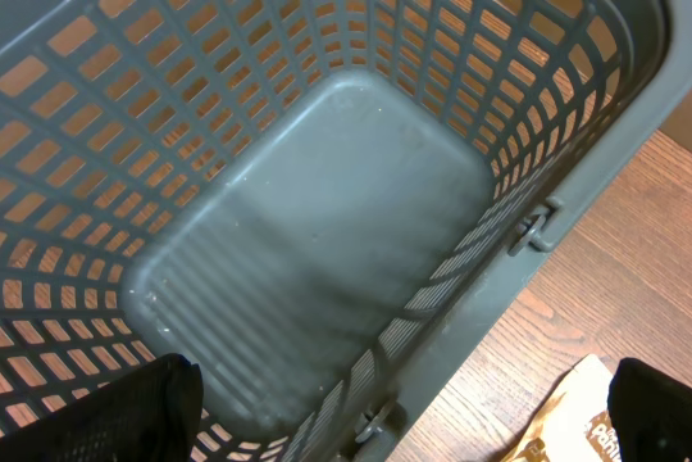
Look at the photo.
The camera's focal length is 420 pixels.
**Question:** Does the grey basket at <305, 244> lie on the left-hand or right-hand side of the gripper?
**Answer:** Left.

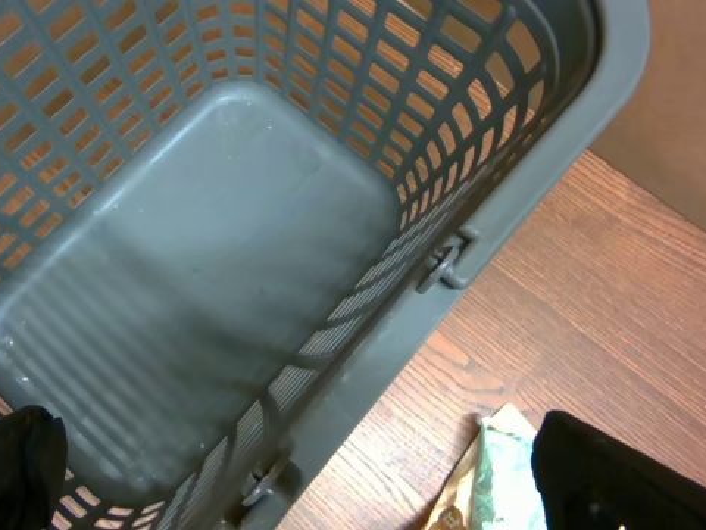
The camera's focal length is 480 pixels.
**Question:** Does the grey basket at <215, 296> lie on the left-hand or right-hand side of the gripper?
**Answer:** Left.

